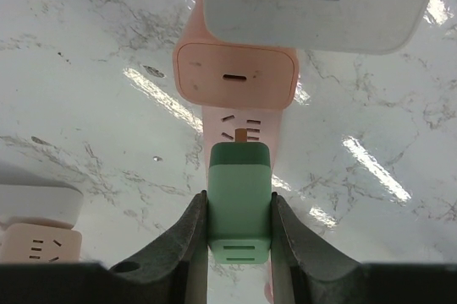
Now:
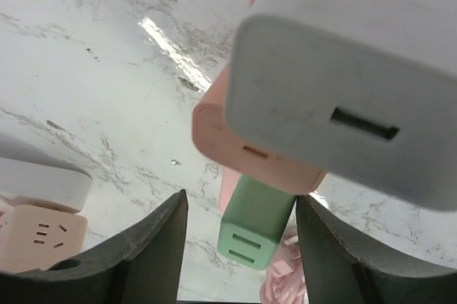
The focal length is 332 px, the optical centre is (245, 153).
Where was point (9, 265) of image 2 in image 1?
hidden
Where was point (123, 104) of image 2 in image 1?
[99, 104]
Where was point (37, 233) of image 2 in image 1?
[32, 249]
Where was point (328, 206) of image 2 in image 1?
[308, 178]
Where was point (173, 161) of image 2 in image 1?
[155, 158]
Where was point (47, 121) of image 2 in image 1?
[32, 137]
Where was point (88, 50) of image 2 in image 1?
[59, 54]
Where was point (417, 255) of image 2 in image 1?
[406, 218]
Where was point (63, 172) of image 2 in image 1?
[54, 190]
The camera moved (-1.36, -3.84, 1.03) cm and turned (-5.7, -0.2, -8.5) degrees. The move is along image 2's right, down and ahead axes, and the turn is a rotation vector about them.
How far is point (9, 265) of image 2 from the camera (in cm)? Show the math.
Match in image 1: hidden, so can't triangulate
Estimated depth ≈ 23.9 cm
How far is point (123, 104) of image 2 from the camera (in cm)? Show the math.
Match in image 1: (99, 104)
Lens distortion: small
Corrected for the turn = (99, 104) rotated by (5.7, 0.2, 8.5) degrees = (109, 48)
Disparity in y = 48 - 104 = -56 px
Pixels from centre = 48 - 153 = -105 px
Depth = (focal length × move down - pixels from centre × move ahead) / disparity = (332 × (-3.84) - (-105) × 1.03) / (-56) = (-1274.88 - (-108.15)) / (-56) = -1166.73 / (-56) = 20.8 cm
